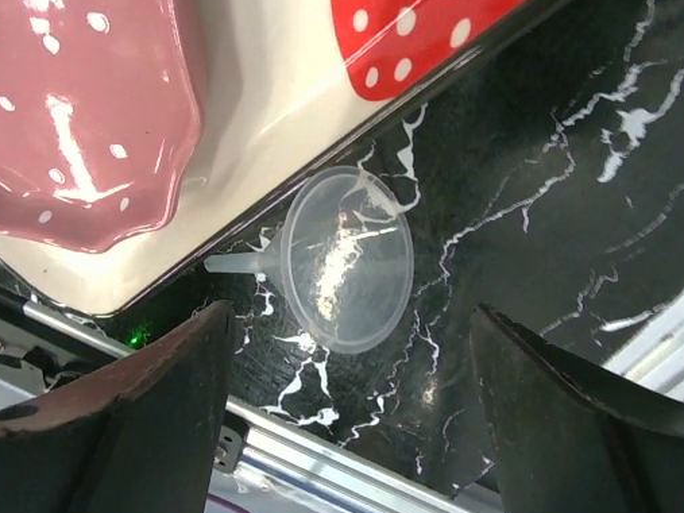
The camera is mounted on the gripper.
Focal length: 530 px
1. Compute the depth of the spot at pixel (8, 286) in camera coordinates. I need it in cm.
34.3 centimeters.
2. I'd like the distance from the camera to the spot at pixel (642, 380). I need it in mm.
221 millimeters.
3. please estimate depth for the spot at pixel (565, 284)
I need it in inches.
7.9 inches.
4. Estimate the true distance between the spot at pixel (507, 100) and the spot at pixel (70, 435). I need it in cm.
14.8 centimeters.
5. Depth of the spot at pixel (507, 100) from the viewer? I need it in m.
0.163 meters.
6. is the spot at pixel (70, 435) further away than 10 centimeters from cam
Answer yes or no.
No.
